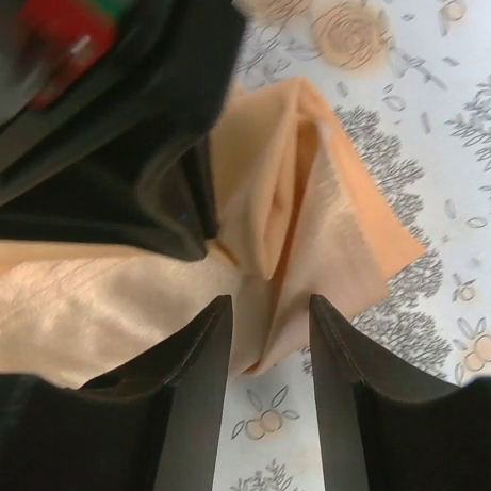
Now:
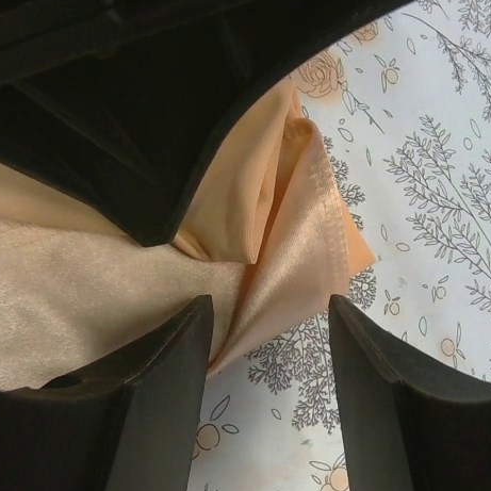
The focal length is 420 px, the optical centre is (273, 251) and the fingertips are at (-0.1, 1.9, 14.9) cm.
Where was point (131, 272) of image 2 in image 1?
[189, 284]
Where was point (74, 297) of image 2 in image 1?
[147, 310]
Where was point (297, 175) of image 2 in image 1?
[311, 181]
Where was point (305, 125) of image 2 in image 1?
[312, 125]
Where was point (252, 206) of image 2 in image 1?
[263, 224]
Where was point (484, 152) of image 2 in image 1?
out of view
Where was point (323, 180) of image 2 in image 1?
[332, 188]
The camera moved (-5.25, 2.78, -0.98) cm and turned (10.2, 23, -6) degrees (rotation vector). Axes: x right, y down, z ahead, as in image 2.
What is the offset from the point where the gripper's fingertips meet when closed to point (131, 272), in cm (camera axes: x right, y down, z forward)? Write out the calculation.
In image 1: (189, 284)
Lens distortion: small
Corrected for the turn = (189, 284) rotated by (-10.2, -23, 6) degrees = (-29, 355)
Disparity in x = -29 − 131 = -160 px
Pixels from centre = -29 − 273 = -302 px
Depth = (focal length × move right − pixels from centre × move ahead) / disparity = (420 × (-5.25) − (-302) × (-0.98)) / (-160) = (-2205 − 295.96) / (-160) = -2500.96 / (-160) = 15.6 cm
Right of the camera = (x − centre x) × depth / focal length = (131 − 273) × 15.6 / 420 = -5.3 cm
Down from the camera = (y − centre y) × depth / focal length = (272 − 251) × 15.6 / 420 = 0.8 cm
Offset = (right, down, depth) − fingertips = (-5.3, 0.8, 15.6) − (-0.1, 1.9, 14.9) = (-5.2, -1.1, 0.7) cm
Is that point where the fingertips would close? no
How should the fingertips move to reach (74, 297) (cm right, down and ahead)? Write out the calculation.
In image 1: (147, 310)
Lens distortion: small
Corrected for the turn = (147, 310) rotated by (-10.2, -23, 6) degrees = (-101, 387)
Disparity in x = -101 − 74 = -175 px
Pixels from centre = -101 − 273 = -374 px
Depth = (focal length × move right − pixels from centre × move ahead) / disparity = (420 × (-5.25) − (-374) × (-0.98)) / (-175) = (-2205 − 366.52) / (-175) = -2571.52 / (-175) = 14.7 cm
Right of the camera = (x − centre x) × depth / focal length = (74 − 273) × 14.7 / 420 = -7.0 cm
Down from the camera = (y − centre y) × depth / focal length = (297 − 251) × 14.7 / 420 = 1.6 cm
Offset = (right, down, depth) − fingertips = (-7.0, 1.6, 14.7) − (-0.1, 1.9, 14.9) = (-6.9, -0.3, -0.2) cm
Is that point where the fingertips would close? no
